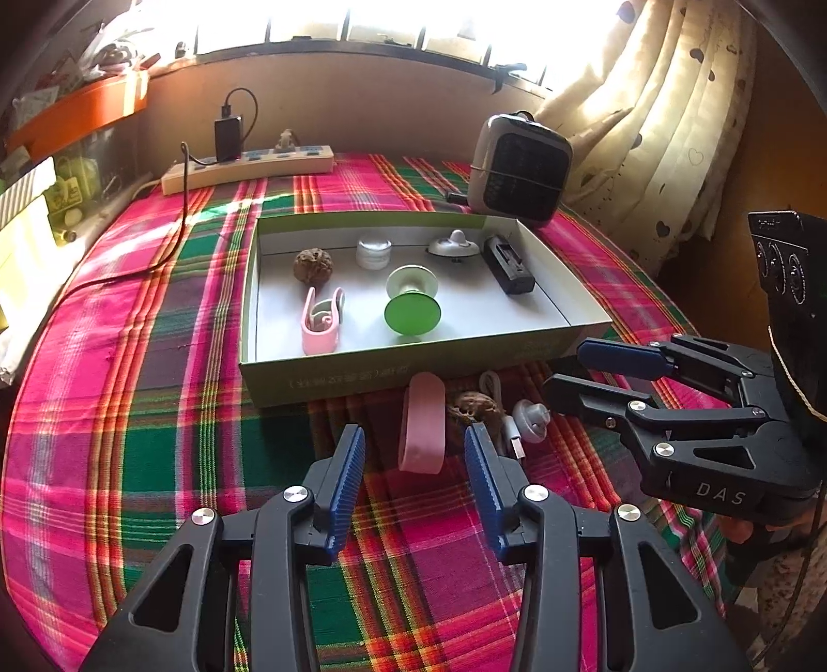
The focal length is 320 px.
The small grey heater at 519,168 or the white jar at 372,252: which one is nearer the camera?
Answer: white jar
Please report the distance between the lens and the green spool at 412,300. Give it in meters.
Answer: 0.179
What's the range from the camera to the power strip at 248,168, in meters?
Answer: 0.332
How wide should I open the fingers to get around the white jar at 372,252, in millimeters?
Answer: 27
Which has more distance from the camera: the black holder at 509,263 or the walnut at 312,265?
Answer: black holder
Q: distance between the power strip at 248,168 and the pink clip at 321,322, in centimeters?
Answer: 32.2
